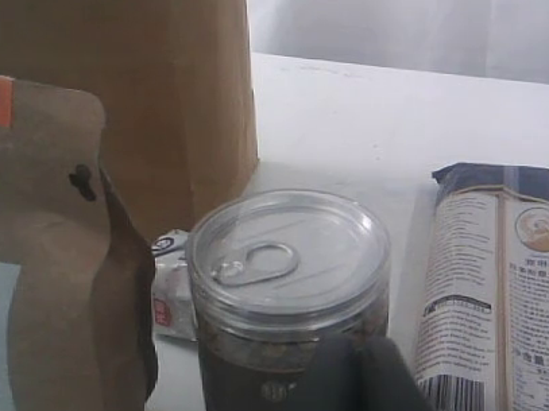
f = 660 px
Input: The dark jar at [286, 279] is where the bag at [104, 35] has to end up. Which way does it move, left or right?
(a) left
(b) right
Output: (b) right
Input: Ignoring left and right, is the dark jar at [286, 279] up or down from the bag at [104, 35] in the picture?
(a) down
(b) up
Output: (a) down
